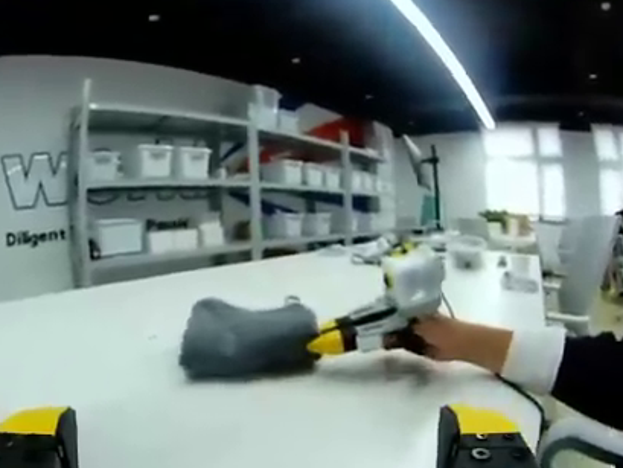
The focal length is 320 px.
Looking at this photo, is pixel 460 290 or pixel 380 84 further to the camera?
pixel 380 84

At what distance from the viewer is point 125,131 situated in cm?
238.5

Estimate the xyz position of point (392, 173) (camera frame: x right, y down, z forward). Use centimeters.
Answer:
(144.0, -108.0, 553.5)

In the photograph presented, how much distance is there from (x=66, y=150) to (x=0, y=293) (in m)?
1.296

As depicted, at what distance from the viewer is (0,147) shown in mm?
1555

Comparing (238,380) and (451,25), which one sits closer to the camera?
(238,380)

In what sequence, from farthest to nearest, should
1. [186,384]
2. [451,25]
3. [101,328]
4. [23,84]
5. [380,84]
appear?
[380,84], [451,25], [23,84], [101,328], [186,384]

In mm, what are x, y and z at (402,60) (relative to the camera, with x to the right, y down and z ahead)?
(1300, -2310, 3765)

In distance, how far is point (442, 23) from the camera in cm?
281.4

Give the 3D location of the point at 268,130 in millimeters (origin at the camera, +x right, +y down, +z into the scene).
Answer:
(-383, -1007, 3007)

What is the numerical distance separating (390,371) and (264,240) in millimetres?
2896

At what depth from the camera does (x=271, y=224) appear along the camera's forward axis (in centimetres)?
353.4

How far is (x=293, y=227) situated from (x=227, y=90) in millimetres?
1730

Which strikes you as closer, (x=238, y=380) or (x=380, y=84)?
(x=238, y=380)

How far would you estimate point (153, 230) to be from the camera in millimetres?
2598

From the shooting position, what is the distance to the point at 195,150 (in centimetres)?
235.1

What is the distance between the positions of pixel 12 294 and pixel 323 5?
380.3 centimetres

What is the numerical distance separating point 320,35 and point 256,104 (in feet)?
4.205

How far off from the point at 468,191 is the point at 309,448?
6.002 metres

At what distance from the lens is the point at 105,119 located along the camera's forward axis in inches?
78.47

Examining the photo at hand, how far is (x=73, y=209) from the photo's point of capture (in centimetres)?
209.6

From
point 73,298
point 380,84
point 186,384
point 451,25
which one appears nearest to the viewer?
point 186,384

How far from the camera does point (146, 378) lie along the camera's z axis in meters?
0.374
